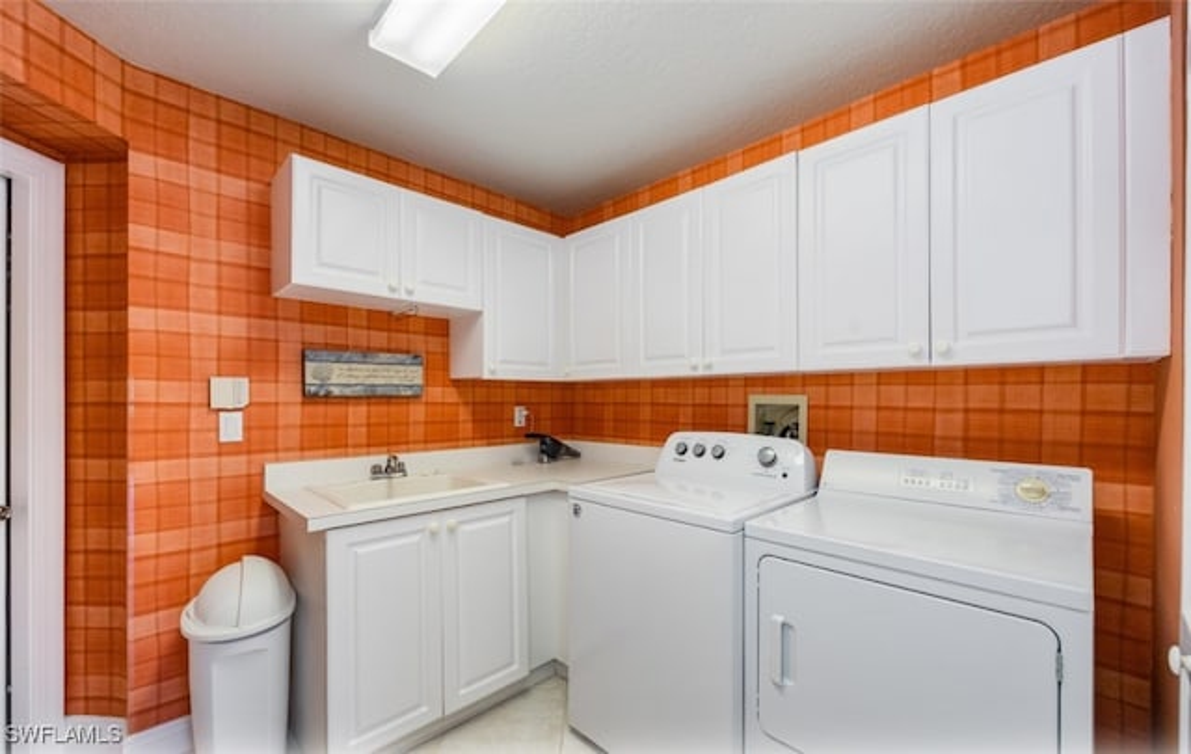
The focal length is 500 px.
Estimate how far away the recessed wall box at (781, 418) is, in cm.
207.0
